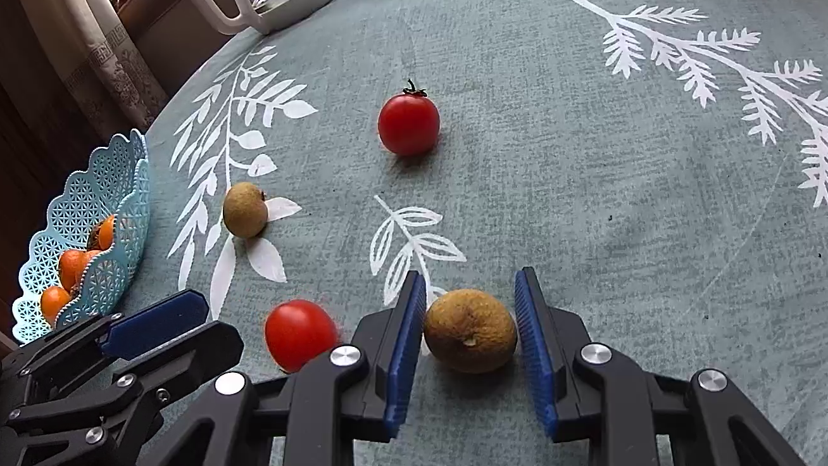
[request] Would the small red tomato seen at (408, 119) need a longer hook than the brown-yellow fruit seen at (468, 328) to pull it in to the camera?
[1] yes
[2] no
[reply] 1
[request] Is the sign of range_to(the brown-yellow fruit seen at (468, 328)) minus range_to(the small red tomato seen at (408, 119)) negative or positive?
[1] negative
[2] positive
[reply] 1
